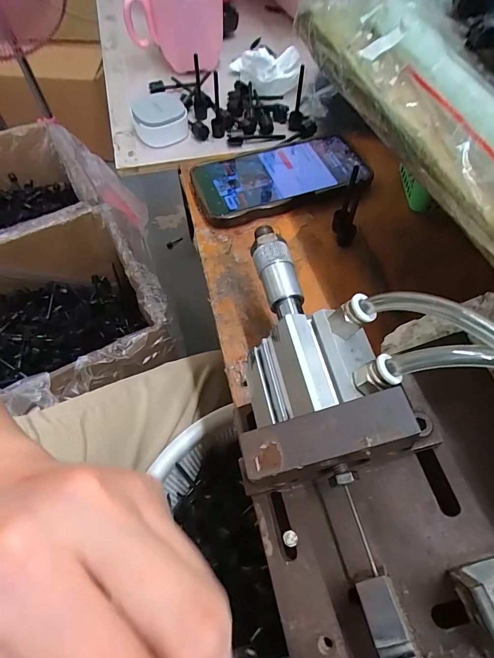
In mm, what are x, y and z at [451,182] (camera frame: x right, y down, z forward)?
(96, -69, 177)

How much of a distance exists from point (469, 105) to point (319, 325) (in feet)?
0.421

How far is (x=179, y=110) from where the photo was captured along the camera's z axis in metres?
0.394

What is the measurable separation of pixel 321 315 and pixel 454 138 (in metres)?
0.105

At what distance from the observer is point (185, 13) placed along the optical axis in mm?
441

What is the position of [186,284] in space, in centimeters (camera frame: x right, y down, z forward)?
(-20.6, -15.1, 129.4)

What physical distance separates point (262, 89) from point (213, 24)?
12.5 cm

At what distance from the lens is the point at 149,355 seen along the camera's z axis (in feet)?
1.969

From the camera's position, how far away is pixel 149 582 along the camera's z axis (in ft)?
0.303

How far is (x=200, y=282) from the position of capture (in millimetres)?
1289

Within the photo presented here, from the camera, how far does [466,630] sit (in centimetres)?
16.7

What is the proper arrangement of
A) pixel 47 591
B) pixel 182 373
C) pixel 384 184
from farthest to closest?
pixel 182 373 → pixel 384 184 → pixel 47 591

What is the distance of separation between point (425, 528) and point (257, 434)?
10.4 cm

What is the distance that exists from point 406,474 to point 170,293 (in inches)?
46.27

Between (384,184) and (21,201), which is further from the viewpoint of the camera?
(21,201)

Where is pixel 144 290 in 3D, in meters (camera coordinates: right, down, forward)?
(-0.170, -0.064, 0.631)

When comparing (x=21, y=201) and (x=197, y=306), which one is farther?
(x=197, y=306)

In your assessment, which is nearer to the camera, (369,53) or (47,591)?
(47,591)

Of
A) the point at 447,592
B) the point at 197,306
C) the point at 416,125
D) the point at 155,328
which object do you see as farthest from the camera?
the point at 197,306

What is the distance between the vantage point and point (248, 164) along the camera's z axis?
0.366m

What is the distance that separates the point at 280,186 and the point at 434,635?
0.339 m

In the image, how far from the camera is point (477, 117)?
17.8 centimetres

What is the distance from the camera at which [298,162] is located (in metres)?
0.370
